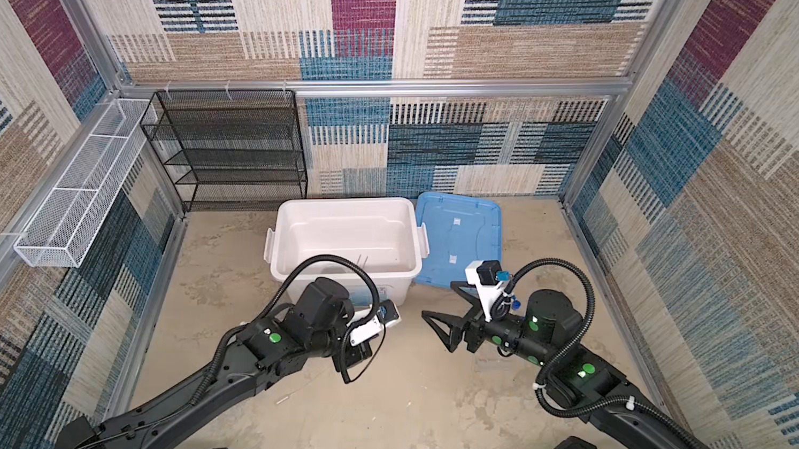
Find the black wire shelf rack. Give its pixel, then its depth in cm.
(216, 147), 111.7 cm
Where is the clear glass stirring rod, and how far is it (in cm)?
(286, 397), 86.1 cm
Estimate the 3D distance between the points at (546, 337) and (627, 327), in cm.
61.4
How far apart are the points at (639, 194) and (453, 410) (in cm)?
67.7
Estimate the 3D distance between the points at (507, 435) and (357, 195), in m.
0.759
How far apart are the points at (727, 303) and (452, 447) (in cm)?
57.1
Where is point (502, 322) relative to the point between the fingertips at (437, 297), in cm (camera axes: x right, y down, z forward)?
8.5, 2.5, -8.9
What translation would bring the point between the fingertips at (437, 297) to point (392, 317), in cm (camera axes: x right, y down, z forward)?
-8.7, 1.8, -8.9
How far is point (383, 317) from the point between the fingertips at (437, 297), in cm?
13.6
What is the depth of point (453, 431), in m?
0.819
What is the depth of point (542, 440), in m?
0.810
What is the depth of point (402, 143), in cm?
113.5
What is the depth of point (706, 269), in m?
0.783
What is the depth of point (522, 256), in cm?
111.4
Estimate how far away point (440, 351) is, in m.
0.931
